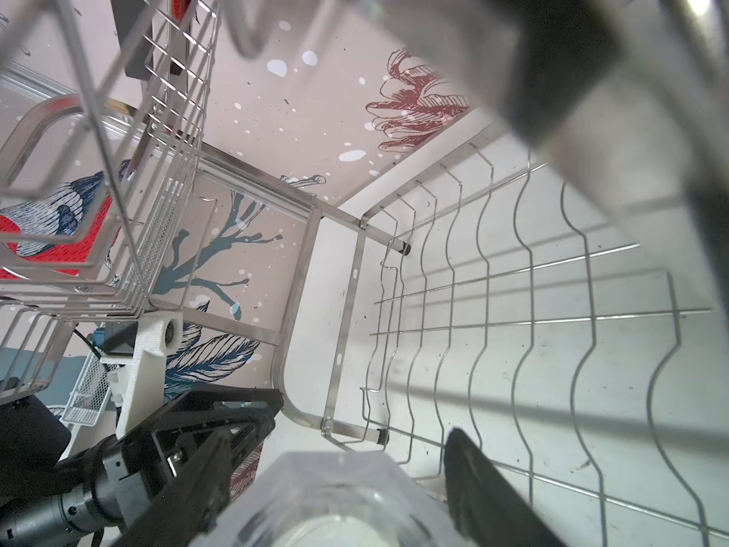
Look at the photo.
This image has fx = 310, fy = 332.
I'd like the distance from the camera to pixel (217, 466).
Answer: 8.0 centimetres
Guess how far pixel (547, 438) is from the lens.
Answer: 22.5 centimetres
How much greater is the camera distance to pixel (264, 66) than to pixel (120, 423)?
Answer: 26.0 centimetres
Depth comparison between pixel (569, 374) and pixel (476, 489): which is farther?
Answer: pixel (569, 374)
